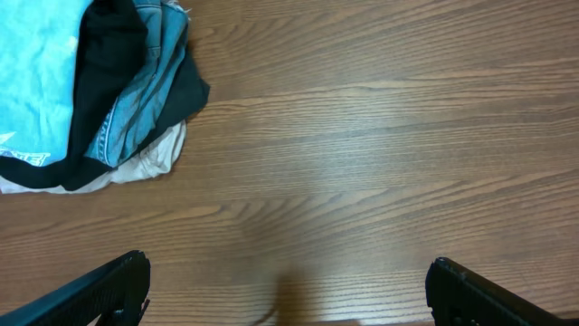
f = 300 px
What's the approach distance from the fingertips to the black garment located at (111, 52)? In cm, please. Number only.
24.5
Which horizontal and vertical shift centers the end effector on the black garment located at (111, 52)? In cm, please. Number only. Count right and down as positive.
-18.2, -4.3
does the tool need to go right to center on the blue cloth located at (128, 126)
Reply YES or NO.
NO
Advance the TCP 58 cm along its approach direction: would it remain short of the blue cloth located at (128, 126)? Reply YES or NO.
NO
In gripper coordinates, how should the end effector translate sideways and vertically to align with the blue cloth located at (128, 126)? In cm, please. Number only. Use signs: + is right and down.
-20.1, 4.5
